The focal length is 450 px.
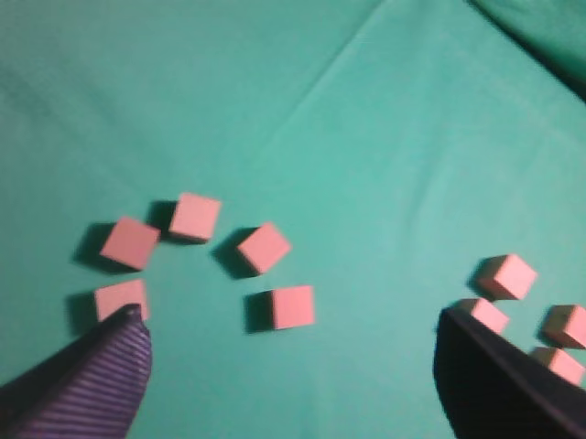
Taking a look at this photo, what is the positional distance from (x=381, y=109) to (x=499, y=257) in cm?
18.1

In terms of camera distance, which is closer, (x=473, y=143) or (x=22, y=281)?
(x=22, y=281)

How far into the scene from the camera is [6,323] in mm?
332

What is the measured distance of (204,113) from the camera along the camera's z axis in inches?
15.92

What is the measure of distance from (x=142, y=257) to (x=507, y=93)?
1.345 ft

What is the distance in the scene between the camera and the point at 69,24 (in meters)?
0.399

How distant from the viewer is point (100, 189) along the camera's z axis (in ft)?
1.203

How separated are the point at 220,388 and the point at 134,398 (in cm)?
26.6

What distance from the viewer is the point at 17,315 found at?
1.097 ft

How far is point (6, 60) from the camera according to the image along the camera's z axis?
37.7cm

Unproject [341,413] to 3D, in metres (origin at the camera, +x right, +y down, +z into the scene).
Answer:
(0.039, 0.175, 0.375)

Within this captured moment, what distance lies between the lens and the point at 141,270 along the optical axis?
35.8 centimetres

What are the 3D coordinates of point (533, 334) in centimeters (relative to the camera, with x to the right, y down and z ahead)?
(22.5, 12.4, 42.8)

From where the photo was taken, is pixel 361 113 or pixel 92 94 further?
pixel 361 113

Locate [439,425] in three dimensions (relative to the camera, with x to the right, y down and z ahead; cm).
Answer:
(12.4, 19.2, 39.0)

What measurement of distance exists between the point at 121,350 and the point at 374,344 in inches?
12.78

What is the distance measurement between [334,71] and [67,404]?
1.361 feet

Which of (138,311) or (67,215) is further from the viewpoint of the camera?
(67,215)

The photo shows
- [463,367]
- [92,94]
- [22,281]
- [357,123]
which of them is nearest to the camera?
[463,367]

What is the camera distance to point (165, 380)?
347 mm

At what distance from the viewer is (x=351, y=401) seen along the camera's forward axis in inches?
14.90

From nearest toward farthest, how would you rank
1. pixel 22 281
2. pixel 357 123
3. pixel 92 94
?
pixel 22 281, pixel 92 94, pixel 357 123

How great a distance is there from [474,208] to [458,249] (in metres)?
0.048
